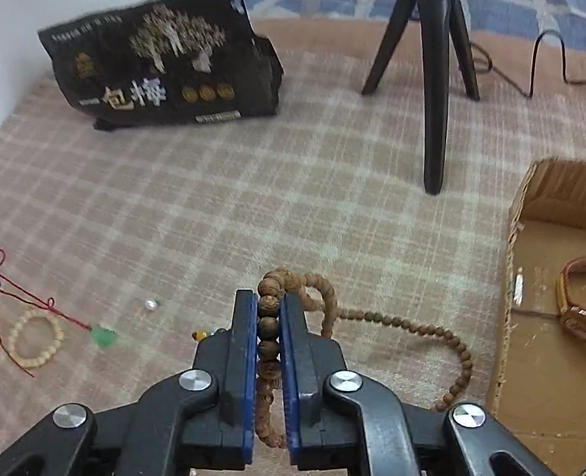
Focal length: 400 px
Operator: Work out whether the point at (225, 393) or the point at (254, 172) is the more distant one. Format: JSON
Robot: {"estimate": "point at (254, 172)"}
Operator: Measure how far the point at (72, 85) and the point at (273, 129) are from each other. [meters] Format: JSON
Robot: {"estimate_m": 0.230}
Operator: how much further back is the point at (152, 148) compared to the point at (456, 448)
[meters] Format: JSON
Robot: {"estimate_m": 0.327}
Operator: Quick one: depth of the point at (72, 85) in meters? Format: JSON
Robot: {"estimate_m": 0.369}
